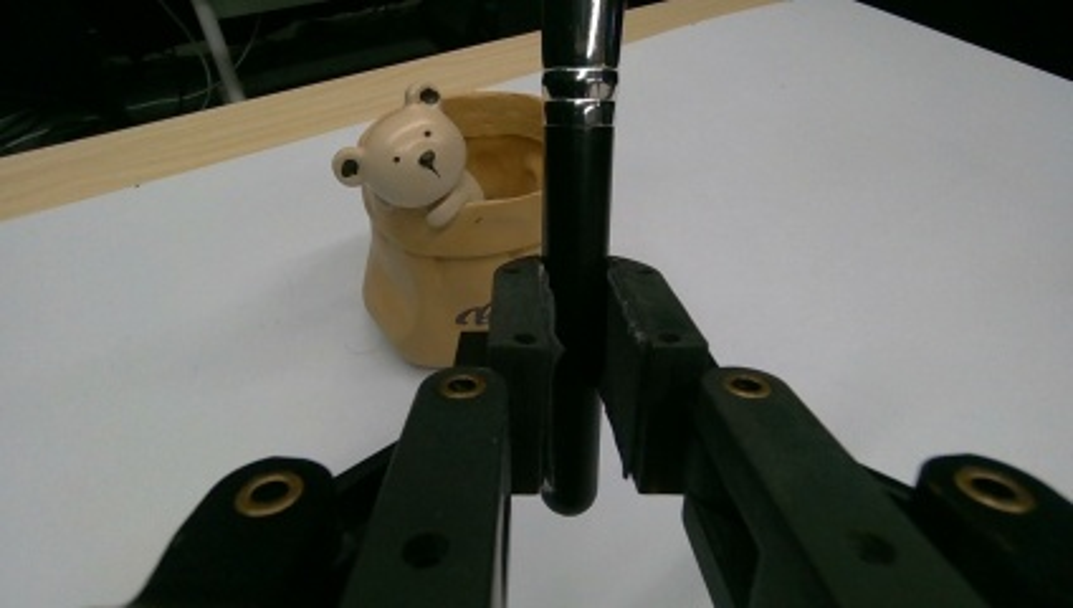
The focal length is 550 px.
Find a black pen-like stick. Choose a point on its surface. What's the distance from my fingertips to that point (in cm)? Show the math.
Where the fingertips would meet: pixel (583, 340), depth ≈ 11.4 cm
Black pen-like stick: pixel (568, 219), depth ≈ 9.1 cm
Ahead = object depth − fingertip depth = 9.1 − 11.4 = -2.3 cm
Right of the fingertips ≈ -0.4 cm
Down from the fingertips ≈ -2.2 cm
Distance = √(ahead² + right² + down²) = √((-2.3)² + (-0.4)² + (-2.2)²) = 3.2 cm
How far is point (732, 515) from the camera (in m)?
0.07
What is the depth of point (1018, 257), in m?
0.27
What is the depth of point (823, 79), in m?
0.39
